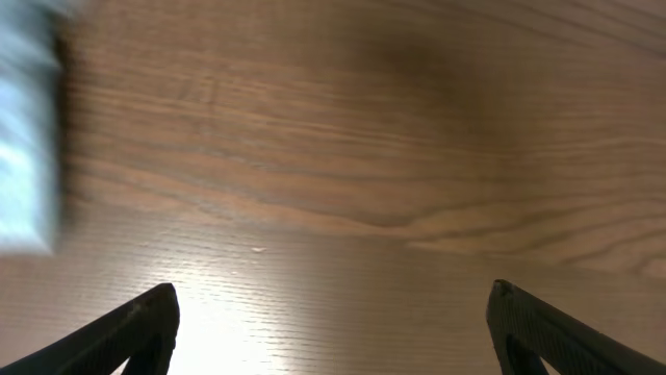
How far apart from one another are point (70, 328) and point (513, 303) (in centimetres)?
31.0

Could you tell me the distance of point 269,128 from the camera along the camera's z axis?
10.40 inches

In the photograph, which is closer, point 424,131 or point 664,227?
point 424,131

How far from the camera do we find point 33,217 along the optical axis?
24.9 cm

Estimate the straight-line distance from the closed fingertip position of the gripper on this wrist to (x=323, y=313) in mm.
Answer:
195

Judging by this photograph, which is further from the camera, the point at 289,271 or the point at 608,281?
the point at 608,281

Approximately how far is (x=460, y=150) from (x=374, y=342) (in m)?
0.176

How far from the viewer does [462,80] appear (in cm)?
27.9

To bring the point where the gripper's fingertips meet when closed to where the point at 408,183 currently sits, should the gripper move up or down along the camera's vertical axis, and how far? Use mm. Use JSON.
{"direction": "up", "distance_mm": 37}

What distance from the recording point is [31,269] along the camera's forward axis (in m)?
0.251

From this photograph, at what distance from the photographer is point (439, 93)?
277mm

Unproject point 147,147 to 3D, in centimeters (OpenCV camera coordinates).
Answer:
(-13.9, -2.9, 25.5)

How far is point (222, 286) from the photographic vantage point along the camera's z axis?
267mm

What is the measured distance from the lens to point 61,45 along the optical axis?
0.245 metres

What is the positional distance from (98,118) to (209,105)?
3.23 inches

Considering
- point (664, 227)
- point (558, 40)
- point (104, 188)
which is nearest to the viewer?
point (104, 188)

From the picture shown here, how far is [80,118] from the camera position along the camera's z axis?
0.817ft

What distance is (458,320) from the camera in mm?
290

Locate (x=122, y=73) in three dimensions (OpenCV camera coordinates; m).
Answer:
(-0.155, -0.084, 0.251)

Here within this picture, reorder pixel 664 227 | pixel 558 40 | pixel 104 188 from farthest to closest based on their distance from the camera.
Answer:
1. pixel 664 227
2. pixel 558 40
3. pixel 104 188

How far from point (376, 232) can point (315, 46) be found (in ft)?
0.513

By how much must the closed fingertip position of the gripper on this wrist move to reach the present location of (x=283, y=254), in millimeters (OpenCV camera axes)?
(-37, 20, 176)

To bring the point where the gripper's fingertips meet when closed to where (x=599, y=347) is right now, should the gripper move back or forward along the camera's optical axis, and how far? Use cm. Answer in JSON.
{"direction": "back", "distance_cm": 3.5}

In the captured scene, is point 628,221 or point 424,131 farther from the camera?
point 628,221

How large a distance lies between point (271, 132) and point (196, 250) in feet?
0.357

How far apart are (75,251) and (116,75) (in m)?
0.136

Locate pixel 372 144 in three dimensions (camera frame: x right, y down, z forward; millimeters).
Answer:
(34, -34, 274)
